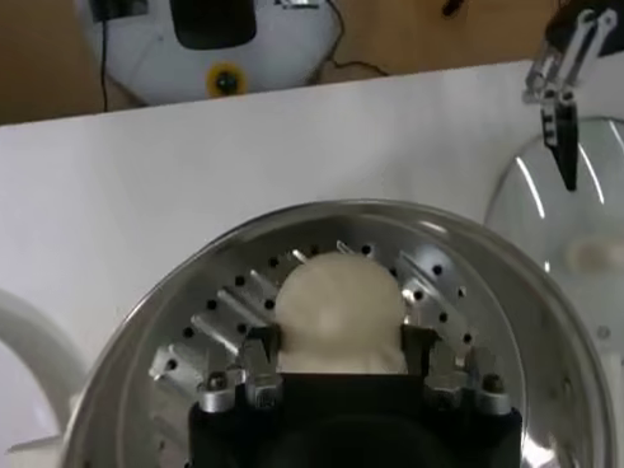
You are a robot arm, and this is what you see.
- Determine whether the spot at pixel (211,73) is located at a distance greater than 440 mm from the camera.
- yes
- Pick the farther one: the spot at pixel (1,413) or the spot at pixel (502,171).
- the spot at pixel (502,171)
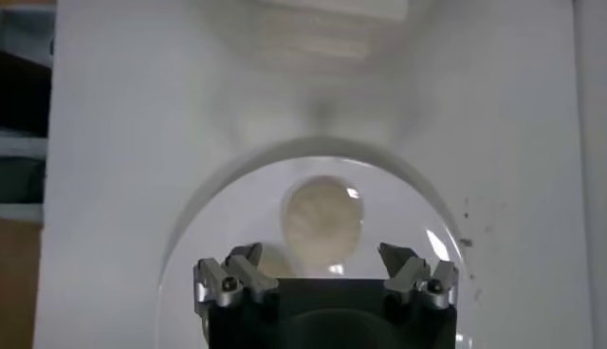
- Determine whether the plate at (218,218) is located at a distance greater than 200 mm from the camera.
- yes
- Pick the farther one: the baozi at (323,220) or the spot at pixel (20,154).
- the spot at pixel (20,154)
